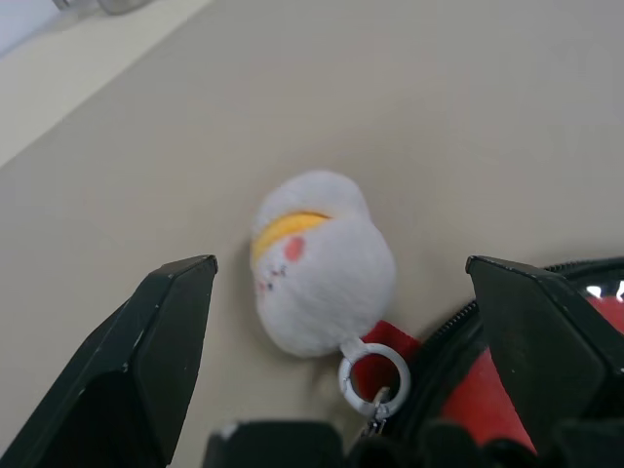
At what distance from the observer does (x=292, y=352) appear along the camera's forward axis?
13.1cm

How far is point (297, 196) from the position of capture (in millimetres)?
149

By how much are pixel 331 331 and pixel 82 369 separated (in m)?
0.081

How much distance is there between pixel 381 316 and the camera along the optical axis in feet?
0.433

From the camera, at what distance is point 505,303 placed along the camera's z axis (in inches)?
3.38

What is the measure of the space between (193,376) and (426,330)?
86 millimetres

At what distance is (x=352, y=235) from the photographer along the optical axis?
0.129 m

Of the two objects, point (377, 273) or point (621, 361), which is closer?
point (621, 361)

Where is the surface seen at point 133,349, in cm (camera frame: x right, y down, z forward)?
(-2.8, 1.8, 6.1)

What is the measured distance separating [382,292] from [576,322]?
0.219ft

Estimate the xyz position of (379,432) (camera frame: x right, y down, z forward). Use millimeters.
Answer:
(21, 59, 115)

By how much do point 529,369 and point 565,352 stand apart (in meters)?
0.010

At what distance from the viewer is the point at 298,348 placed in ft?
0.421

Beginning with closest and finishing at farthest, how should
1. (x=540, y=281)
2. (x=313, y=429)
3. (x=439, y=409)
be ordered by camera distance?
(x=313, y=429), (x=540, y=281), (x=439, y=409)

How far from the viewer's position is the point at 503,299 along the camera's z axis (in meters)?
0.087

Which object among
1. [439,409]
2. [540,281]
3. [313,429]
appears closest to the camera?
[313,429]

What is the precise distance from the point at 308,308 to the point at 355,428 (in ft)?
0.142

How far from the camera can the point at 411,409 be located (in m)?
0.114

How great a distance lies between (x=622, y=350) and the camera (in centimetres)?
6.1

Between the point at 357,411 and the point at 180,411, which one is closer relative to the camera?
the point at 180,411

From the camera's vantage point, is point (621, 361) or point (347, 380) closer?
point (621, 361)

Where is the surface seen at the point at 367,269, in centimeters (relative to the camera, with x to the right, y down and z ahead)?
(1.8, 1.0, 12.6)
